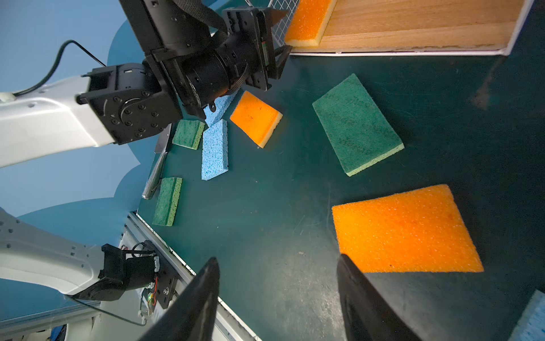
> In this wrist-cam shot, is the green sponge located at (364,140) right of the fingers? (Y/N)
Y.
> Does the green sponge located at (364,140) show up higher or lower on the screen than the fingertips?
Higher.
